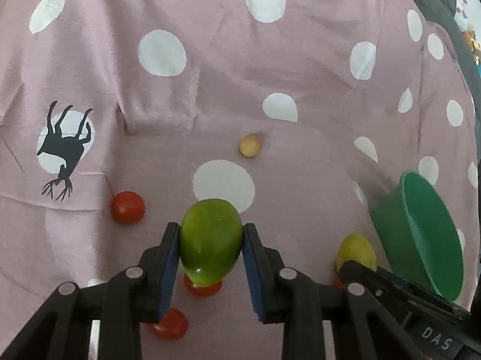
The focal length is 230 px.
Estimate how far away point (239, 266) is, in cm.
19.2
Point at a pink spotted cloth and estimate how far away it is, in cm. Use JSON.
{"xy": [183, 42], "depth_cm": 27.2}
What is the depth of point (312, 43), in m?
0.275
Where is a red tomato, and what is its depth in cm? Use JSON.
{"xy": [127, 204], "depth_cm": 17.9}
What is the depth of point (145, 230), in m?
0.192
